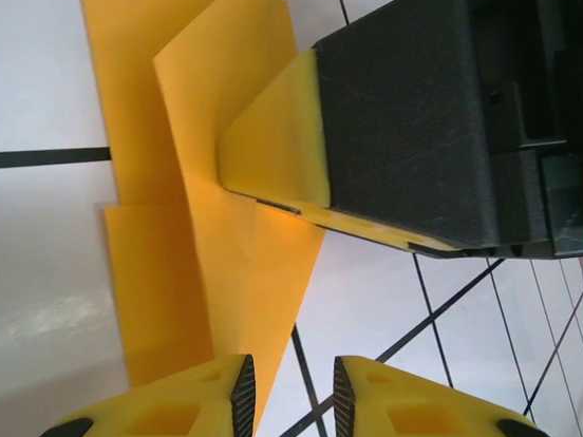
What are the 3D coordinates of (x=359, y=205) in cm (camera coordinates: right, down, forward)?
(1.4, -0.3, 8.7)

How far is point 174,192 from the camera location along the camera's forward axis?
127 millimetres

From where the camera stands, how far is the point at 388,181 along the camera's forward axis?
87mm

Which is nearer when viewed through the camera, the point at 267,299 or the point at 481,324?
the point at 267,299

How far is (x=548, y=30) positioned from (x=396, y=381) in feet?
0.267

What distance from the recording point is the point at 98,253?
107mm

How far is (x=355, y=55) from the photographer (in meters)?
0.089

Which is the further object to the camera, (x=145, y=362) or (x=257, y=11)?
(x=257, y=11)

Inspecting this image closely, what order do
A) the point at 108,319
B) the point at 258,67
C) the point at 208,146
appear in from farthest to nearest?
the point at 258,67 → the point at 208,146 → the point at 108,319

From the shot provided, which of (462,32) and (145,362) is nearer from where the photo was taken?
(462,32)

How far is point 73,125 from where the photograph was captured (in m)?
0.110

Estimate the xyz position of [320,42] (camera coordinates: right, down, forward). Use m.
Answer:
(0.006, -0.038, 0.091)

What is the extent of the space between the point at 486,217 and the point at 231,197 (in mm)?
76

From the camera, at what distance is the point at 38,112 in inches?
4.11

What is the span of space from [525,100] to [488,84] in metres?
0.011

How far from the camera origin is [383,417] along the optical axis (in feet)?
0.215

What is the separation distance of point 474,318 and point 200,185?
8.32 inches

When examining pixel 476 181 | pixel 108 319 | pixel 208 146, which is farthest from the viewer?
pixel 208 146

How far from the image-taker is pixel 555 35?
0.091m

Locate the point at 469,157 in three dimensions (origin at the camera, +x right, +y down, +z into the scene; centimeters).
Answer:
(3.6, -1.2, 8.5)

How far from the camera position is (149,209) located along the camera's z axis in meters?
0.120

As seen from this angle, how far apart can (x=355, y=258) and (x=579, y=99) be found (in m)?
0.112
